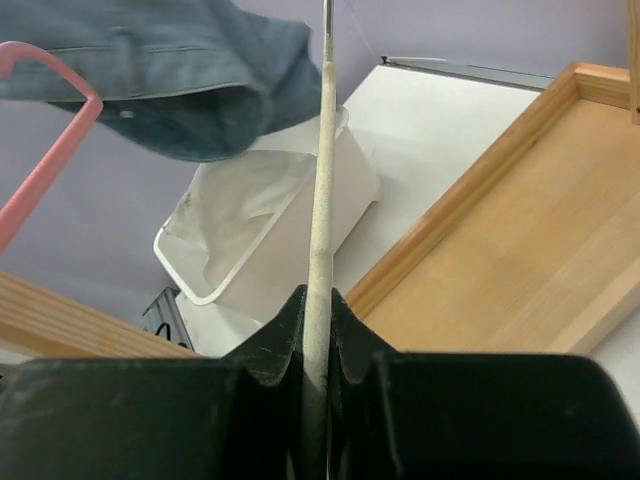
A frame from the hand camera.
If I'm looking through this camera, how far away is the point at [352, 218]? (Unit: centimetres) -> Estimated at 62.3 centimetres.
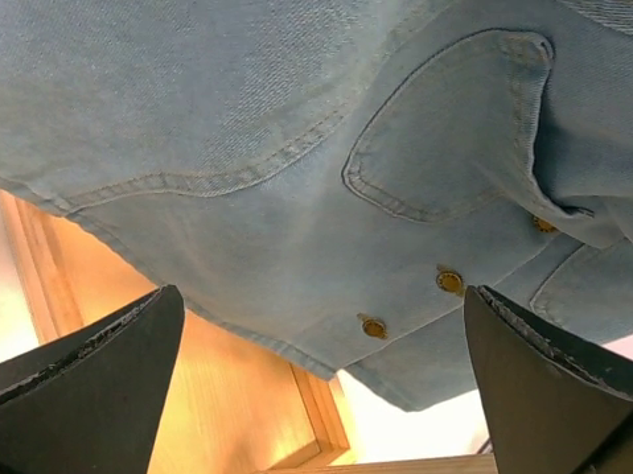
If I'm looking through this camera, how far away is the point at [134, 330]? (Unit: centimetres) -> Estimated at 11.8 centimetres.
